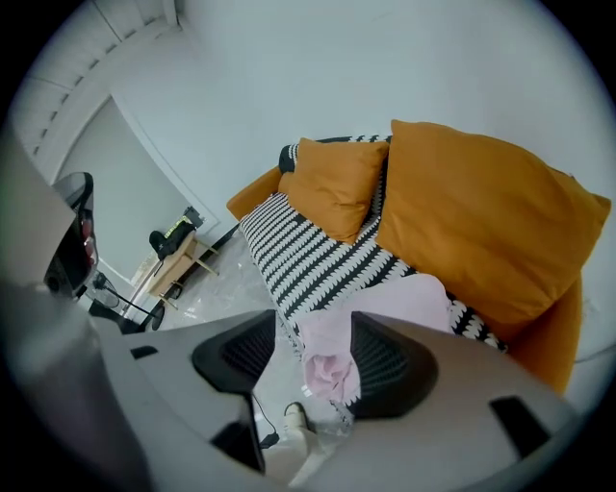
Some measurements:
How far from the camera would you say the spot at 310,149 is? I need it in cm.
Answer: 61.4 cm
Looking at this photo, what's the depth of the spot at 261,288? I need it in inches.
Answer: 42.5 in
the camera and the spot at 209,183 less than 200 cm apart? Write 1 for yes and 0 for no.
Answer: 1
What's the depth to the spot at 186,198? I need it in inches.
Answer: 52.9 in
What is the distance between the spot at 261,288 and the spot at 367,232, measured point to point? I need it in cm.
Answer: 90.1 cm
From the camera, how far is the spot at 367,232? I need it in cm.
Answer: 54.8 cm
